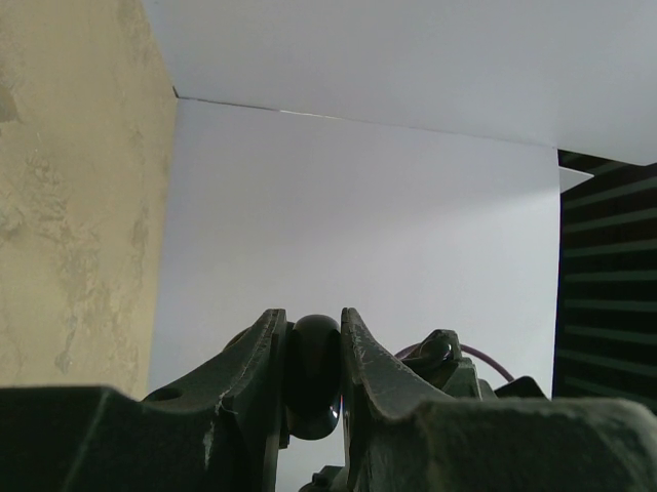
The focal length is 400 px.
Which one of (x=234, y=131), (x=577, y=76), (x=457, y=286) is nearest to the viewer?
(x=577, y=76)

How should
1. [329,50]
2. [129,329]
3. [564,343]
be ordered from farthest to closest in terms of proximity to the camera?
[564,343] → [329,50] → [129,329]

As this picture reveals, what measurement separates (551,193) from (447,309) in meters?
0.419

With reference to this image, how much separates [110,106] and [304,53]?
0.349 metres

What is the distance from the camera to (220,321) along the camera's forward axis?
0.776 m

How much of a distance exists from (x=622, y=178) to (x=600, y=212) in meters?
0.207

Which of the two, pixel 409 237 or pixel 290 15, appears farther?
pixel 409 237

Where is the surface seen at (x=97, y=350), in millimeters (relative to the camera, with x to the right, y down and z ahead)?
(-278, 118, 463)

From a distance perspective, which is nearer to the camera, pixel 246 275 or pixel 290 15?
pixel 290 15

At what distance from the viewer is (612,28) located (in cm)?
58.8

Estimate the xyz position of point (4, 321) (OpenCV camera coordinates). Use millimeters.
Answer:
(-237, 52, 284)

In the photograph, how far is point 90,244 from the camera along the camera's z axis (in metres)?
0.425

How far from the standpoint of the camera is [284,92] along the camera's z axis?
2.631 ft

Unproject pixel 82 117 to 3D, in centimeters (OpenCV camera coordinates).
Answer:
(-24.4, -12.9, 38.4)

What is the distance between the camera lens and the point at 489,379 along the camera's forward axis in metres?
0.902

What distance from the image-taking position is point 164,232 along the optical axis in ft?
2.529

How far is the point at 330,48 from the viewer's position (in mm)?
661

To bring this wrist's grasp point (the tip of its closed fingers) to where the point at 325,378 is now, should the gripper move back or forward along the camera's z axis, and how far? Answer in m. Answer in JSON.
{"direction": "back", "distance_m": 0.025}

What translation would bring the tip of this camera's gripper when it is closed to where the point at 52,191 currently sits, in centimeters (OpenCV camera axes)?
(-23.3, -7.5, 19.0)

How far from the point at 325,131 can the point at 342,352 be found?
2.712 feet

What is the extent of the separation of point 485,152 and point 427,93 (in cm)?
27.0

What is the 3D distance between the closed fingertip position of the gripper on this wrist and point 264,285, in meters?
0.673

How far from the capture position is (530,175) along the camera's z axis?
0.991 metres

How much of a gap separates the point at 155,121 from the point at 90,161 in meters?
0.261

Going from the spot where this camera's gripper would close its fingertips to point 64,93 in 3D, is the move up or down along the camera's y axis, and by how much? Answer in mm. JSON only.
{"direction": "up", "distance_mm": 161}

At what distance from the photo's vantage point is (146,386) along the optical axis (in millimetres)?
711
